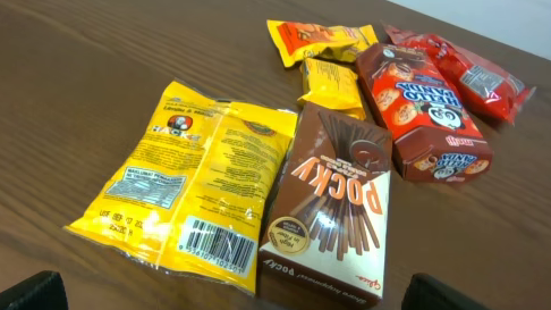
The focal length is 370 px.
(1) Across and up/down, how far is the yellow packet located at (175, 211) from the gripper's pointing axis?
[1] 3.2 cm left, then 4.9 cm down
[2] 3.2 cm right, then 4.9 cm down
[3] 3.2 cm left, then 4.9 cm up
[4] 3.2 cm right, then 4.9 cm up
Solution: 1
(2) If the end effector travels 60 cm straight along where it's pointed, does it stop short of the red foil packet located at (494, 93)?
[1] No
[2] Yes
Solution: 1
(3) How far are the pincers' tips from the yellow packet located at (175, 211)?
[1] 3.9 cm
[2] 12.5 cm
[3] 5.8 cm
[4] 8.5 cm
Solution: 2
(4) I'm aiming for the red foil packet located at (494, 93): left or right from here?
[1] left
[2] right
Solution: 2
